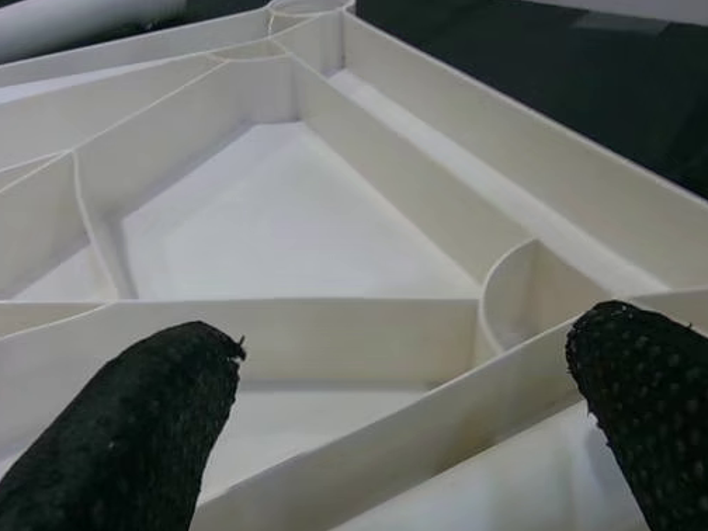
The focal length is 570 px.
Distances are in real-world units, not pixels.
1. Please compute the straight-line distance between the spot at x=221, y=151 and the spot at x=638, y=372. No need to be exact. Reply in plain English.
I'd say 238 mm.
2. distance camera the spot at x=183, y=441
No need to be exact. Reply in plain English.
Estimated at 76 mm.
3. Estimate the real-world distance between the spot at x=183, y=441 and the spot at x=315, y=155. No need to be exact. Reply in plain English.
Straight line: 211 mm.
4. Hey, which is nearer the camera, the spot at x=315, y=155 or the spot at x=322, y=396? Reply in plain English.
The spot at x=322, y=396.
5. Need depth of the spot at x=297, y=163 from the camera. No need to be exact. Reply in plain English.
Looks like 267 mm.
